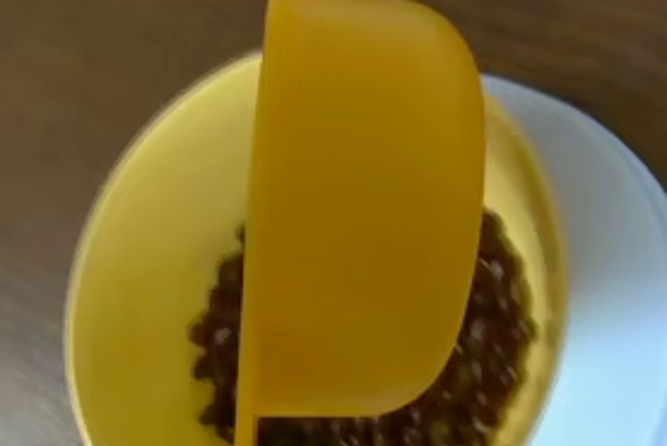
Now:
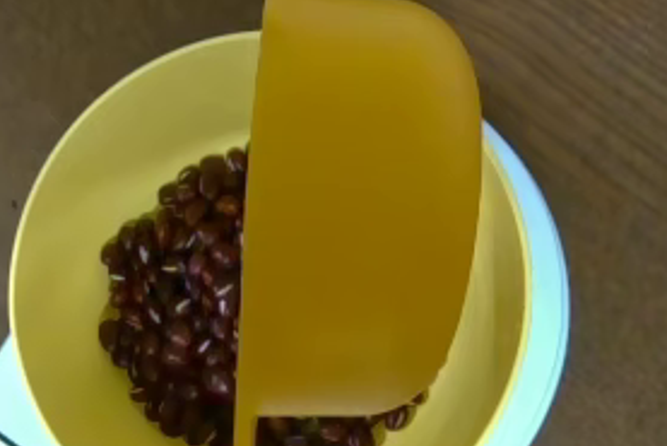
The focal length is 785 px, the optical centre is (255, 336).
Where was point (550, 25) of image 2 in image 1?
out of view
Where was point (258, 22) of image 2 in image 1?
hidden
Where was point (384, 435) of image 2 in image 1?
out of view
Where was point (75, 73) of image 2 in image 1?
hidden
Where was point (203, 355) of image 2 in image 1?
hidden
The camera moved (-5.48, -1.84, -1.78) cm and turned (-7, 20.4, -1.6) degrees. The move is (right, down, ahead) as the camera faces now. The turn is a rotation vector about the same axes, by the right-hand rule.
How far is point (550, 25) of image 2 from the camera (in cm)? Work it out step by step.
In image 1: out of view, so can't triangulate
Depth by eye ≈ 25.5 cm
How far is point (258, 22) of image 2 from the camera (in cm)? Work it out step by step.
In image 1: hidden, so can't triangulate
Depth by eye ≈ 27.0 cm
